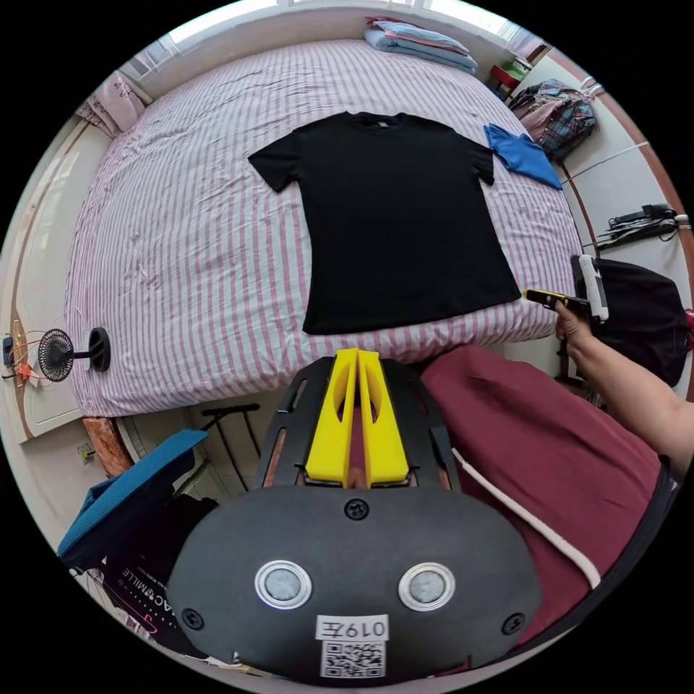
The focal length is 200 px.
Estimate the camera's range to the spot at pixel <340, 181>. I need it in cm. 39
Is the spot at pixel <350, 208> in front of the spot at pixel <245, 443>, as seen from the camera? Yep
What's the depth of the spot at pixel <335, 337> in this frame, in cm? 44
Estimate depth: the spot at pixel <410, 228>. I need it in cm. 41
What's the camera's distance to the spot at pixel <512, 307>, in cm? 43
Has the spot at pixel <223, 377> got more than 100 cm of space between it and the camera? Nope
